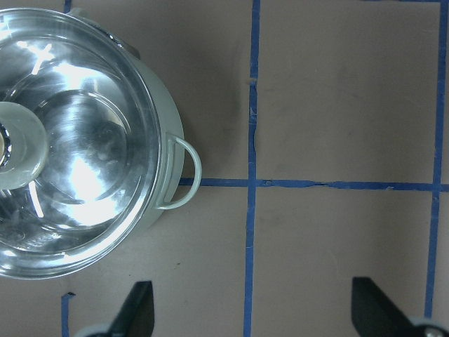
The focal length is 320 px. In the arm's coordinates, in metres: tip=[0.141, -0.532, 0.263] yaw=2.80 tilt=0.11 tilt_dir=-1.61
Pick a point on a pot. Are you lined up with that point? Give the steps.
Pot: at (94, 145)
Spot straight below the gripper: (242, 215)
Offset right in the image ≈ -0.167 m
Offset up in the image ≈ 0.088 m
Image right, in the arm's axes = (cos(yaw), sin(yaw)) = (cos(2.80), sin(2.80)) = (-0.942, 0.335)
Image up, in the arm's axes = (-sin(yaw), cos(yaw)) = (-0.335, -0.942)
Move = offset right · image right + offset up · image up = -0.167 · (-0.942, 0.335) + 0.088 · (-0.335, -0.942) = (0.128, -0.139) m
Goal = tip + move = (0.141, -0.532) + (0.128, -0.139) = (0.269, -0.671) m
Distance to move = √(0.128² + (-0.139)²) = 0.189 m
Lined up (within 0.02 m)? 0.189 ≥ 0.02, so no
